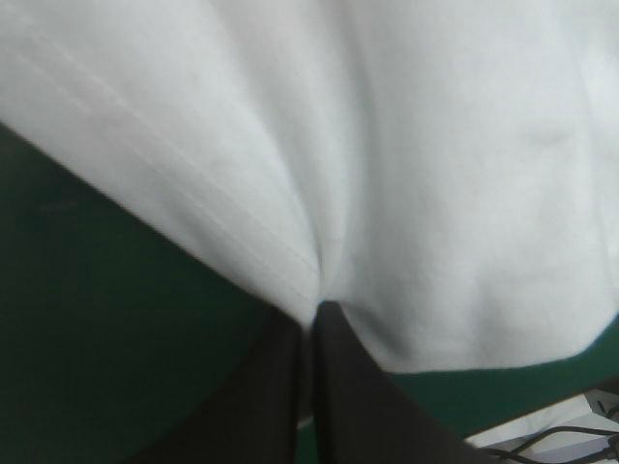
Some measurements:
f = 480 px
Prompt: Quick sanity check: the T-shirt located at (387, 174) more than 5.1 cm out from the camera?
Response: Yes

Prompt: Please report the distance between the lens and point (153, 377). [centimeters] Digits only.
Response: 11.9

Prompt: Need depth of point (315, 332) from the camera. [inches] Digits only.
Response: 3.9

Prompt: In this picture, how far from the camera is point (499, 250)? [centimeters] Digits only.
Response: 11.9

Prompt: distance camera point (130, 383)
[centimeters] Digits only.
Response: 11.9

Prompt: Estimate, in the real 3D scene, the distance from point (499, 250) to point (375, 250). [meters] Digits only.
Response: 0.031

